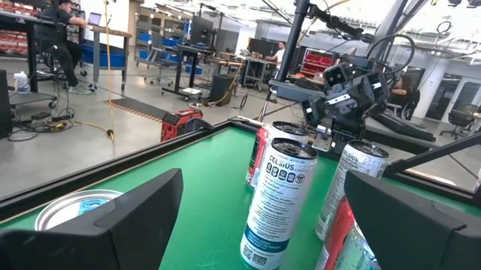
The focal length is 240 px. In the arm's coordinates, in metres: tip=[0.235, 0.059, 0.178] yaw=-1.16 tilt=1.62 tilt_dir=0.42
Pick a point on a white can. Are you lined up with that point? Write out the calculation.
White can: at (288, 167)
Where the gripper would land, going straight down: below the image
Error right in the image: about 0.045 m
Error up in the image: about 0.126 m
Image right, in the arm's axes = (cos(yaw), sin(yaw)) = (cos(-1.16), sin(-1.16)) = (0.399, -0.917)
Image up, in the arm's axes = (-sin(yaw), cos(yaw)) = (0.917, 0.399)
Move = error right * image right + error up * image up = 0.045 * (0.399, -0.917) + 0.126 * (0.917, 0.399) = (0.133, 0.009) m
Target = tip + move = (0.235, 0.059) + (0.133, 0.009) = (0.368, 0.068) m
Distance to move = sqrt(0.133^2 + 0.009^2) = 0.133 m
Lined up (within 0.02 m)? 0.133 >= 0.02, so no
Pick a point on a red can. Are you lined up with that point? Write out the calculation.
Red can: at (343, 222)
Where the gripper would land, going straight down: below the image
Error right in the image: about 0.113 m
Error up in the image: about 0.113 m
Image right, in the arm's axes = (cos(yaw), sin(yaw)) = (cos(-1.16), sin(-1.16)) = (0.399, -0.917)
Image up, in the arm's axes = (-sin(yaw), cos(yaw)) = (0.917, 0.399)
Move = error right * image right + error up * image up = 0.113 * (0.399, -0.917) + 0.113 * (0.917, 0.399) = (0.149, -0.059) m
Target = tip + move = (0.235, 0.059) + (0.149, -0.059) = (0.384, 0.000) m
Distance to move = sqrt(0.149^2 + (-0.059)^2) = 0.160 m
Lined up (within 0.02 m)? 0.160 >= 0.02, so no
